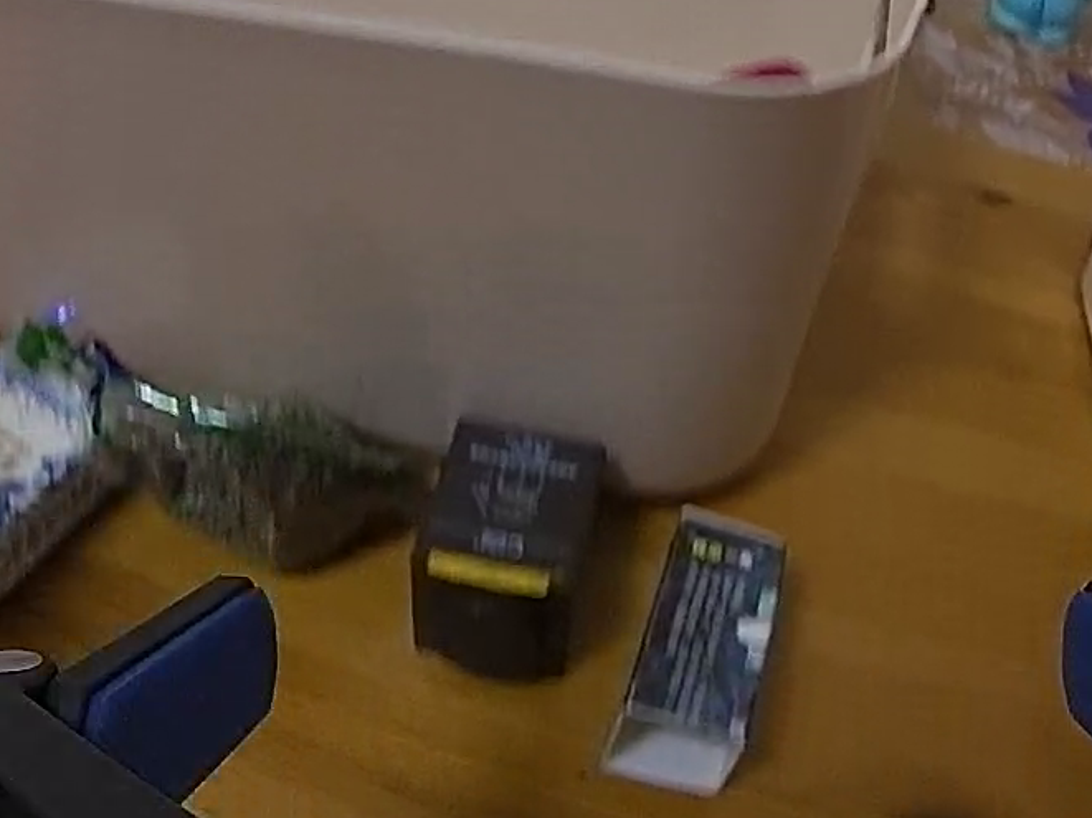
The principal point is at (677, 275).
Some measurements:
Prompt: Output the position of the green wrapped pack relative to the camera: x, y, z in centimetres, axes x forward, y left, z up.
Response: (22.9, 8.0, -2.7)

